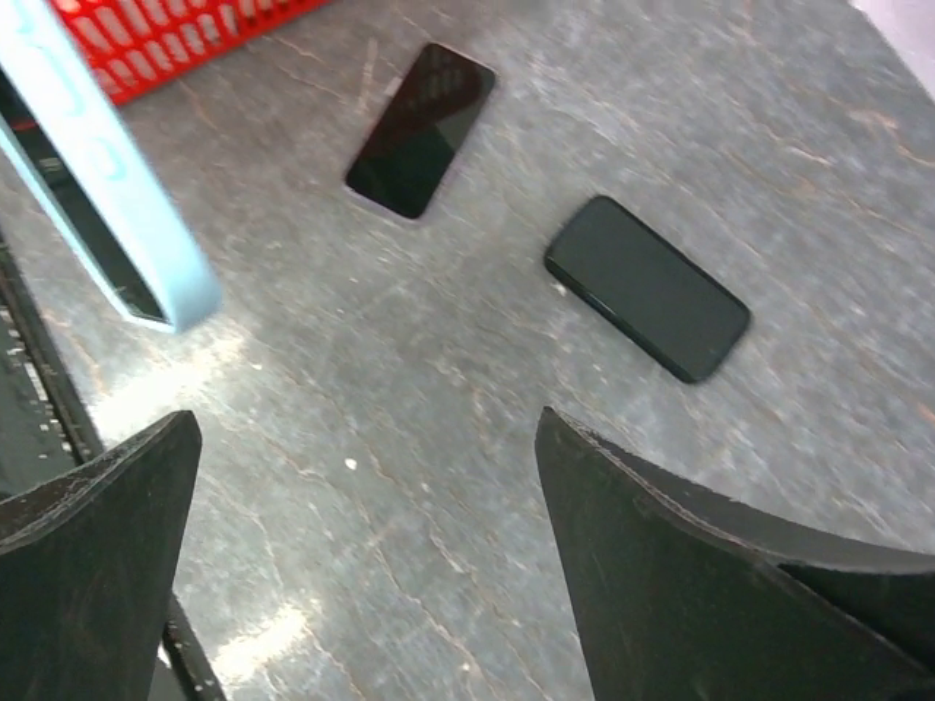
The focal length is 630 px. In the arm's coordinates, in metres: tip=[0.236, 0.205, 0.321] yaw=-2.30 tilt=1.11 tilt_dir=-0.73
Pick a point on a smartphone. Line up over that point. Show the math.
Smartphone: pixel (612, 262)
Spot straight below the gripper: (370, 471)
Error right in the image ≈ 0.181 m
Error up in the image ≈ 0.151 m
Image right, in the arm's axes = (cos(yaw), sin(yaw)) = (cos(-2.30), sin(-2.30)) = (-0.666, -0.746)
Image up, in the arm's axes = (-sin(yaw), cos(yaw)) = (0.746, -0.666)
Move = error right * image right + error up * image up = 0.181 * (-0.666, -0.746) + 0.151 * (0.746, -0.666) = (-0.008, -0.236) m
Target = tip + move = (0.236, 0.205) + (-0.008, -0.236) = (0.228, -0.031) m
Length of the move = sqrt((-0.008)^2 + (-0.236)^2) = 0.236 m
Already lined up (within 0.02 m)? 0.236 >= 0.02, so no
